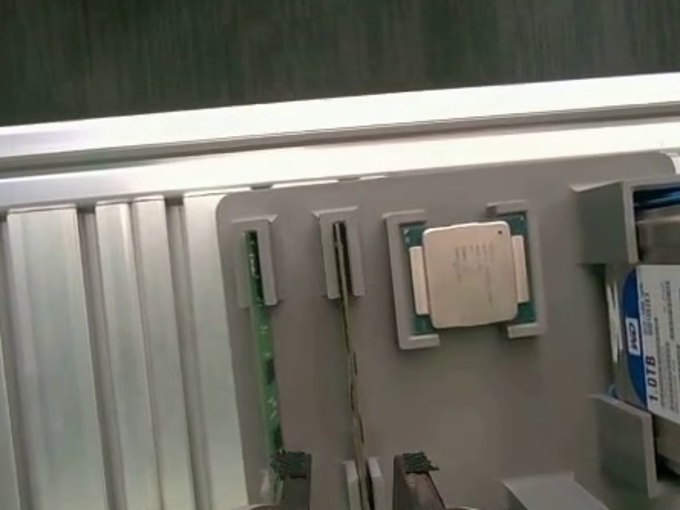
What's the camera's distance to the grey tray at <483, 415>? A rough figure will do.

27cm

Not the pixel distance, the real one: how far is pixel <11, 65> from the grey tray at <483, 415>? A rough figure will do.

114cm

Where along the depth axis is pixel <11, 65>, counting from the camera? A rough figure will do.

110cm

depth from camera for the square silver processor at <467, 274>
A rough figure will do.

26cm

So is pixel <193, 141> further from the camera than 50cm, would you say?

no

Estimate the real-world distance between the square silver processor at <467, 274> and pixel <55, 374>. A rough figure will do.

19cm

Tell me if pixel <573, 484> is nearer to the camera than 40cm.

yes

